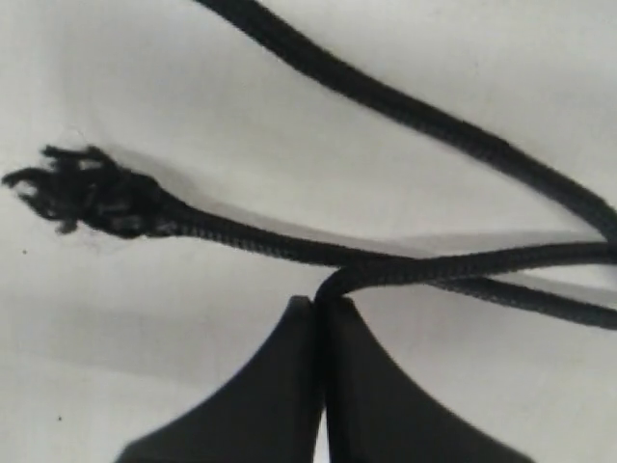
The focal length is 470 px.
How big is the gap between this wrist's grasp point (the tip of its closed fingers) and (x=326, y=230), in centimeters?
3.2

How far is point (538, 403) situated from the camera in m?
0.16

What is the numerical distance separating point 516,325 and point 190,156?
0.363 feet

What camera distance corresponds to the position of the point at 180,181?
126 mm

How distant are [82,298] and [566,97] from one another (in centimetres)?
14.1

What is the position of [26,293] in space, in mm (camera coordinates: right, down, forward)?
(-80, 23, 136)

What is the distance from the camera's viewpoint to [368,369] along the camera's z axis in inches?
3.22

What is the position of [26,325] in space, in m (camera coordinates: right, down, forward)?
(-0.082, 0.033, 0.140)

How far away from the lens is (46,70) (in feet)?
0.37

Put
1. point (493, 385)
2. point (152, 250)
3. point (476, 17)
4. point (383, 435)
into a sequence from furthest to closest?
point (493, 385), point (152, 250), point (476, 17), point (383, 435)

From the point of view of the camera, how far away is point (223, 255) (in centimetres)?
13.4

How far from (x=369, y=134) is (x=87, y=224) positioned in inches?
3.08

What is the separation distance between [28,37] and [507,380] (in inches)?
6.62

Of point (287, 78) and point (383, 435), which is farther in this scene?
point (287, 78)

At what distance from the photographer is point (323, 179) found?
0.13 metres

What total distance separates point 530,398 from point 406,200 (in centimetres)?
8.7

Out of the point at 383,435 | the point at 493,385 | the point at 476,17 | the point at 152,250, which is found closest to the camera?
the point at 383,435

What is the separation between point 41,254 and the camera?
0.13 m

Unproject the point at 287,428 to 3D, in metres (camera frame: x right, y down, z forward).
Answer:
(-0.003, 0.028, 0.062)

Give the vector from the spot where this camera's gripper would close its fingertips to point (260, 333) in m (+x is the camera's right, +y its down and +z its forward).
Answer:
(-0.016, 0.003, 0.025)

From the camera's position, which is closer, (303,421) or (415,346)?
(303,421)

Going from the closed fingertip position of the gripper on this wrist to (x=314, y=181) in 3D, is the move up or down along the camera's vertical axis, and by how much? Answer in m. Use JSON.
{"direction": "up", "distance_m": 0.042}

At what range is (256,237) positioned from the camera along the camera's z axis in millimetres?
132

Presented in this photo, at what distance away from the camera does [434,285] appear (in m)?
0.14

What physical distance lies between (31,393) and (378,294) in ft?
0.37

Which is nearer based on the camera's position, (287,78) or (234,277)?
(287,78)

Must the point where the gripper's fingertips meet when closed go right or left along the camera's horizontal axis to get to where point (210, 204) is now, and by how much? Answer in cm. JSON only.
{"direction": "left", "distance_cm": 2.8}
